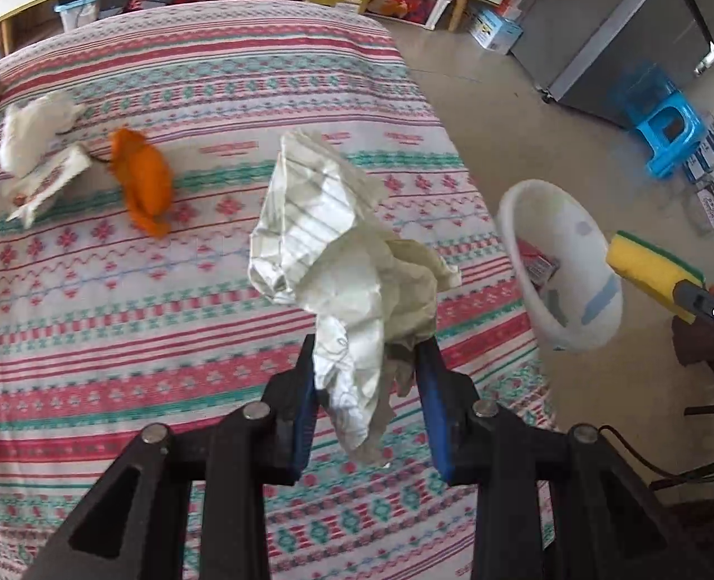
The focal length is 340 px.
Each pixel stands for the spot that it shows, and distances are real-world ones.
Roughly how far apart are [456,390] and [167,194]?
0.179 m

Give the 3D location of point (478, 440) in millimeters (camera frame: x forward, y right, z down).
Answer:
(72, 28, 36)

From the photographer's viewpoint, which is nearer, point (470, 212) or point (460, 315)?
point (460, 315)

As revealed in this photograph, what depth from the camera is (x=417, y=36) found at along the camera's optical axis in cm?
92.3

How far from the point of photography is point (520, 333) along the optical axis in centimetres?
23.1

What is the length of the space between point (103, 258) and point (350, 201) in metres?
0.167

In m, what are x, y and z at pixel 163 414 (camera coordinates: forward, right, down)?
(0.148, -0.099, 0.066)

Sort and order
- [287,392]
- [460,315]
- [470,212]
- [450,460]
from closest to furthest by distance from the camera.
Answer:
[450,460] → [287,392] → [460,315] → [470,212]

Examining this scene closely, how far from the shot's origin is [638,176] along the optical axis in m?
1.125

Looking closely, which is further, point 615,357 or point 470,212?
point 615,357

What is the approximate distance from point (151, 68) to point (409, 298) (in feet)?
0.965

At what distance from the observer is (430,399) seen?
3.48 inches

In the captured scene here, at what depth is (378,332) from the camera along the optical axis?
9.0 cm

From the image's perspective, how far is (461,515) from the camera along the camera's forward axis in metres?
0.166

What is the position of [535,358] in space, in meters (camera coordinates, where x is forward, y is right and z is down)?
(0.228, 0.132, 0.054)

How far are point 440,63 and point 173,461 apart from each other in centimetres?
116.1

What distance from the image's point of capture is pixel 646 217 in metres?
1.011

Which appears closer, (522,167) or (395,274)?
(395,274)

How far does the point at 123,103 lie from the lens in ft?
0.635

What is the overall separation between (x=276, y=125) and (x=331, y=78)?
0.081m

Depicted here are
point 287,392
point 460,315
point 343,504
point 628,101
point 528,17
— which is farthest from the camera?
point 628,101

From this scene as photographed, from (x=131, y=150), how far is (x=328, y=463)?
0.698 feet

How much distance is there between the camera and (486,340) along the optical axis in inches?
8.70
